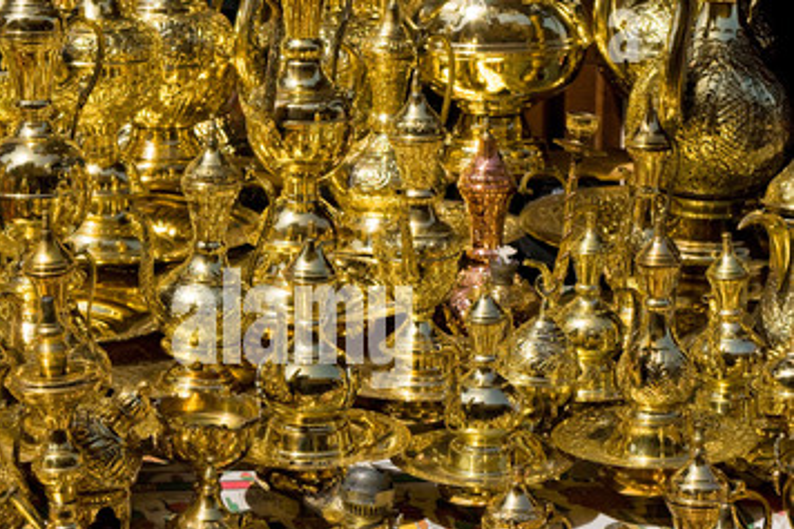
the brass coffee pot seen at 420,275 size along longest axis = 0.3 meters.
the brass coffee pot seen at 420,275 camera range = 2.5 meters.
